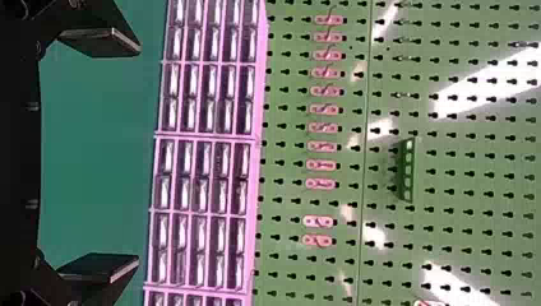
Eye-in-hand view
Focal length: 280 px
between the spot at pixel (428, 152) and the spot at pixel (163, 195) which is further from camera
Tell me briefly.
The spot at pixel (428, 152), by depth.
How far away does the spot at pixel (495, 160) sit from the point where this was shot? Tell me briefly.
The camera is 70.7 cm from the spot at pixel (495, 160).
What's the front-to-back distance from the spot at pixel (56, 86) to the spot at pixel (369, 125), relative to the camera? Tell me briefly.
I'd say 38.6 cm.
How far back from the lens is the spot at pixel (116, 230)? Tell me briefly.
Close to 48.8 cm.
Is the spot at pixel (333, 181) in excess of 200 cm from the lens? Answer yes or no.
No
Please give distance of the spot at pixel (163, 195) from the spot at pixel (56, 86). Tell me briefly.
approx 30.7 cm
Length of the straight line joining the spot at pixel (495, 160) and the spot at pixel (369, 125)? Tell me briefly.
Roughly 33.5 cm in a straight line.
